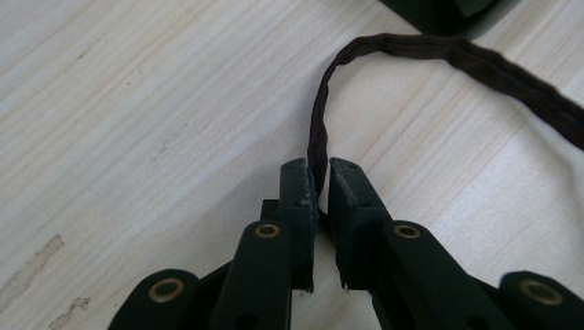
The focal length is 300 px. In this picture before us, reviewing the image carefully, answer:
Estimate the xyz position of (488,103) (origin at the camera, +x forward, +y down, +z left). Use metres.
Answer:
(0.119, -0.025, -0.079)

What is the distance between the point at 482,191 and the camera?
0.377 feet

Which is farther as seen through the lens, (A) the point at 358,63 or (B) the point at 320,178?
(A) the point at 358,63

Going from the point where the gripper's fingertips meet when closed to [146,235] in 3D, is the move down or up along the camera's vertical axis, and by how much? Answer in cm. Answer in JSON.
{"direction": "down", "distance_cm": 2.1}

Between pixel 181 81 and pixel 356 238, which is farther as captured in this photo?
pixel 181 81

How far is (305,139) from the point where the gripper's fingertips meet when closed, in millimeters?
20

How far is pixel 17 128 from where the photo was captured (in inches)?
5.04

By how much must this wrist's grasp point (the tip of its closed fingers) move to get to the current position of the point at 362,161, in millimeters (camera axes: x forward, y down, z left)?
(5, -9, -18)

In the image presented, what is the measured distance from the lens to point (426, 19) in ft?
0.381

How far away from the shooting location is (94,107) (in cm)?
12.7

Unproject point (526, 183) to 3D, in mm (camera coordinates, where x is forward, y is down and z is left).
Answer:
(114, 7, -91)

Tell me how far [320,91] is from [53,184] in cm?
11.7

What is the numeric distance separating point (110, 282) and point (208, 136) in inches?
2.73

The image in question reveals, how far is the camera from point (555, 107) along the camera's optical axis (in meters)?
0.112

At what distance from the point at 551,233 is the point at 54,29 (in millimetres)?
223

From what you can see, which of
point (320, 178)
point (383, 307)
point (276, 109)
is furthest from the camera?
point (276, 109)

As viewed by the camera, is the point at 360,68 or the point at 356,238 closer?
the point at 356,238

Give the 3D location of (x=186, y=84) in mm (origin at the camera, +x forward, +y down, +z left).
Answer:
(127, -34, 45)

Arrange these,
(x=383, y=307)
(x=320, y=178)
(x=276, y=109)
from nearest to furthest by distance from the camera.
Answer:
1. (x=383, y=307)
2. (x=320, y=178)
3. (x=276, y=109)

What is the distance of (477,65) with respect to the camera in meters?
0.116

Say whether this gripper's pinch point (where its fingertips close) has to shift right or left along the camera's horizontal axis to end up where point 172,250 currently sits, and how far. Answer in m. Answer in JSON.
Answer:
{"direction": "left", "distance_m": 0.057}

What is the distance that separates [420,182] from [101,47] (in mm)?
148

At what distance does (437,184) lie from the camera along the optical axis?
116 millimetres

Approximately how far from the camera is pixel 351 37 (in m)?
0.126

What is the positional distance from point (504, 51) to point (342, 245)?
10.8 cm

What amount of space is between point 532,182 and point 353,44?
88 millimetres

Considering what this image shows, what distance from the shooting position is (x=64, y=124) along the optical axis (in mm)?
127
